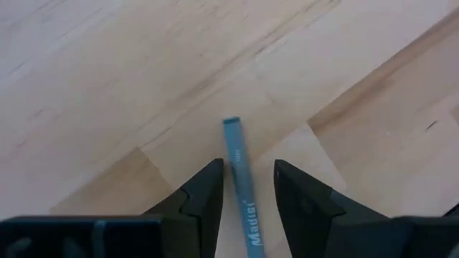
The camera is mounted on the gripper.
How far away from the viewer does the point seen at (240,182) sit?
0.104 m

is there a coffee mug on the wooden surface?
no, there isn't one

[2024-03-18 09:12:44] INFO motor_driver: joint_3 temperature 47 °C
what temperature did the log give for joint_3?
the log gives 47 °C for joint_3.

What left-right and up-down translation of the end effector aligns it with the point seen at (240,182), leaving depth alone?
left 0.006 m, then down 0.002 m

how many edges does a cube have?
a cube has 12 edges.

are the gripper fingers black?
yes, the gripper fingers look black.

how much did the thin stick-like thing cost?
i can't tell what it cost from a photo.

